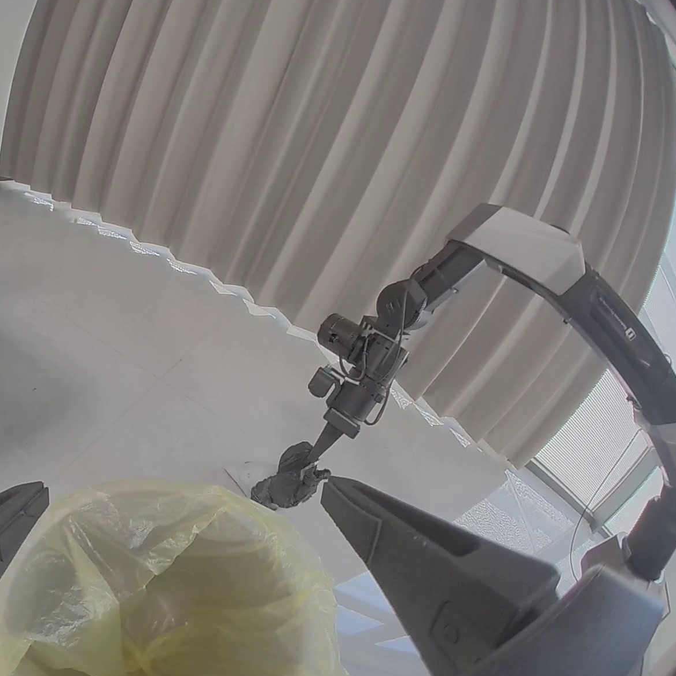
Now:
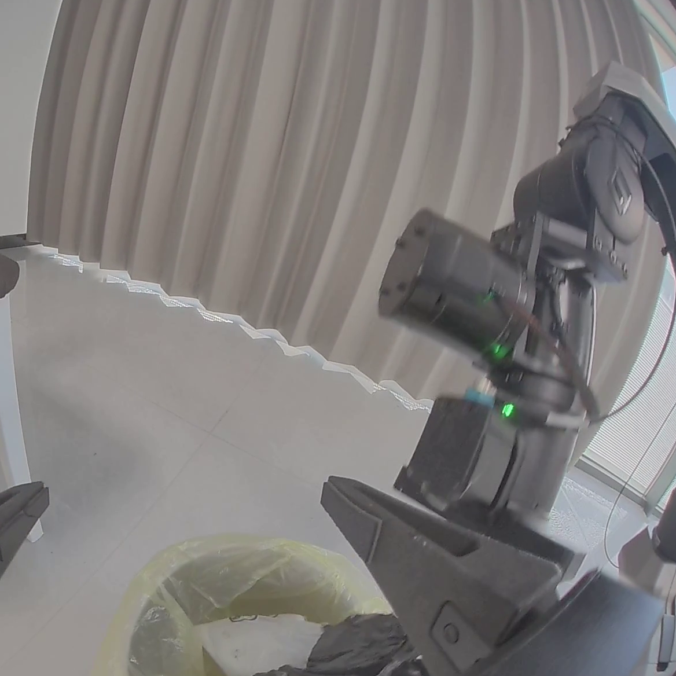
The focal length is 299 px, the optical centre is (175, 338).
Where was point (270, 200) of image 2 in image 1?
[254, 154]
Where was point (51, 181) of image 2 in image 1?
[29, 115]
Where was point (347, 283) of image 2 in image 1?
[322, 249]
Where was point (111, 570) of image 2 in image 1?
hidden
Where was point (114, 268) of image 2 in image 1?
[86, 209]
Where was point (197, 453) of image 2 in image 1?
[143, 398]
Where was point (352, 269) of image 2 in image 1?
[328, 235]
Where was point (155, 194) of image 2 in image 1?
[136, 136]
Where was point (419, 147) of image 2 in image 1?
[416, 123]
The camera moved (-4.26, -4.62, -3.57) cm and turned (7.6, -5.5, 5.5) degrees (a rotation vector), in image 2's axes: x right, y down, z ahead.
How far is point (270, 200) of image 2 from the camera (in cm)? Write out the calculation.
Same point in image 1: (254, 154)
Lens distortion: too large to triangulate
Estimated depth ≈ 118.5 cm
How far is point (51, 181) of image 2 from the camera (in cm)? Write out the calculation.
Same point in image 1: (29, 115)
Lens distortion: too large to triangulate
Estimated depth ≈ 169.5 cm
